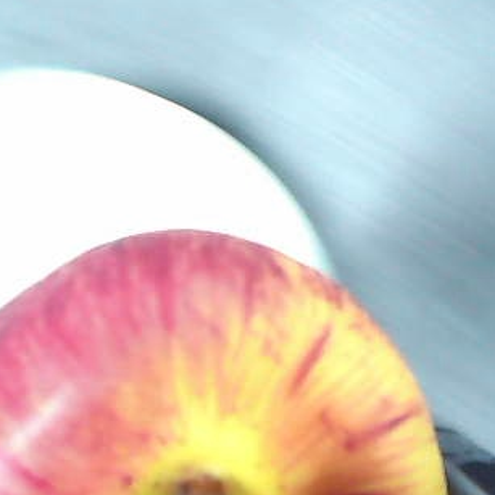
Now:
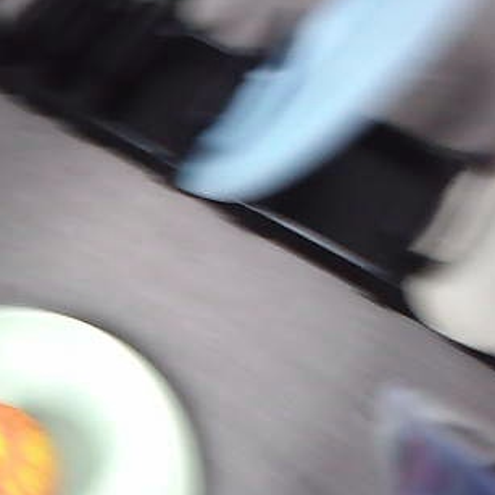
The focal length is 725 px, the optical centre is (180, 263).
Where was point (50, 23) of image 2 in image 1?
out of view
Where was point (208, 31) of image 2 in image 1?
out of view
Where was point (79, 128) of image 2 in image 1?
out of view
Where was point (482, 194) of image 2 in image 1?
out of view
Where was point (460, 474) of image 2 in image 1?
on the gripper
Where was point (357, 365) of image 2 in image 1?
out of view
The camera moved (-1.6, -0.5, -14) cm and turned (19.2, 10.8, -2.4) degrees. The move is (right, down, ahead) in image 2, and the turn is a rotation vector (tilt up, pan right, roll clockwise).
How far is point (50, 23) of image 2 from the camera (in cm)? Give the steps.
Same point in image 1: out of view, so can't triangulate
Depth by eye ≈ 46.2 cm
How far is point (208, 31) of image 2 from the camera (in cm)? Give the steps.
Same point in image 1: out of view, so can't triangulate
Depth by eye ≈ 53.0 cm
